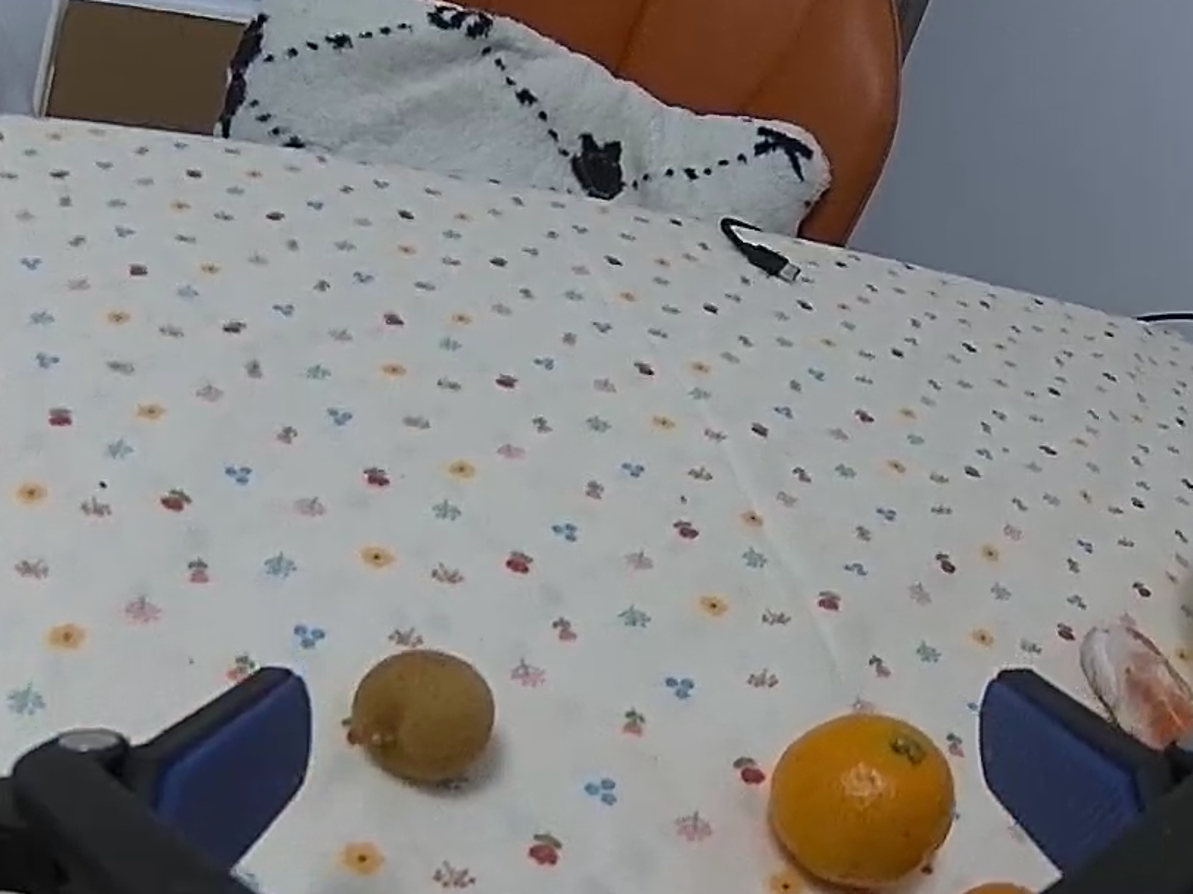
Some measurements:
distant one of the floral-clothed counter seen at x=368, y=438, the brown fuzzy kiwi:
The floral-clothed counter.
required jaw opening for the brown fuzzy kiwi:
28 mm.
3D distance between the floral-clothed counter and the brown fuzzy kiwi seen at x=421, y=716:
116 mm.
